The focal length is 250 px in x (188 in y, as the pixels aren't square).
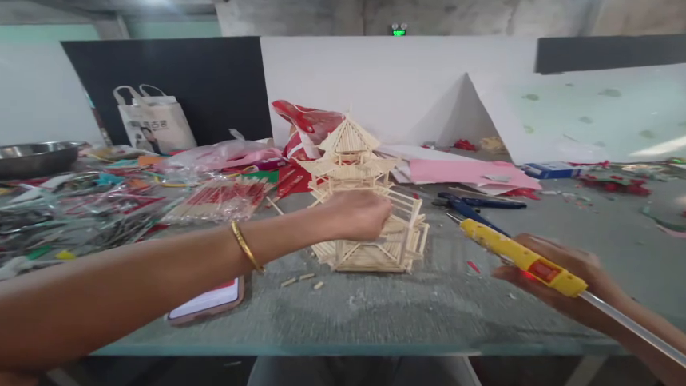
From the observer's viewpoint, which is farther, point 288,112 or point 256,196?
point 288,112

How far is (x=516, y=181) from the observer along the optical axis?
602mm

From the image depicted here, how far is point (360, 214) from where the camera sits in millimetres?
252

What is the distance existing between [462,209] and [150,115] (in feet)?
3.80

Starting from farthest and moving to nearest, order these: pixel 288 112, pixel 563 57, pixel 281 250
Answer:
pixel 563 57, pixel 288 112, pixel 281 250

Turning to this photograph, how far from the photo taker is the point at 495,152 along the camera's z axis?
94.4 centimetres

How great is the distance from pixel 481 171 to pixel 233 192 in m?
0.64

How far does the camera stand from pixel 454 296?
1.126 feet

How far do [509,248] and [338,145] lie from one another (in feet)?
1.22

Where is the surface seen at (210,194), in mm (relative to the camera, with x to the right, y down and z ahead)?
(-310, 3, 610)

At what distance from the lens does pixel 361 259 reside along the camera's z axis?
401 mm

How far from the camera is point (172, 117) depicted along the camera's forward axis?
0.99 meters

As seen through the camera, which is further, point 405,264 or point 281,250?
point 405,264

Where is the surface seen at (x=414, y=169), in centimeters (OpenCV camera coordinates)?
(20.4, -9.0, 70.7)

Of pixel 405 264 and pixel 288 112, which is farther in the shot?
pixel 288 112

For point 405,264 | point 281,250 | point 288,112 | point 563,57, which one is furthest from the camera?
point 563,57

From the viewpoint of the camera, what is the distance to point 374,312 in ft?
1.07

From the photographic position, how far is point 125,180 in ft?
2.55

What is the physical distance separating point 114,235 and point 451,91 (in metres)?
1.18

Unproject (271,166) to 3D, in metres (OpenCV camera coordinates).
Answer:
(-0.241, -0.121, 0.851)

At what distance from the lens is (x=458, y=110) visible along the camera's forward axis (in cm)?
99.0

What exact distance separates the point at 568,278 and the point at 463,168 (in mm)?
544

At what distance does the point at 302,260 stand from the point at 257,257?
0.22m
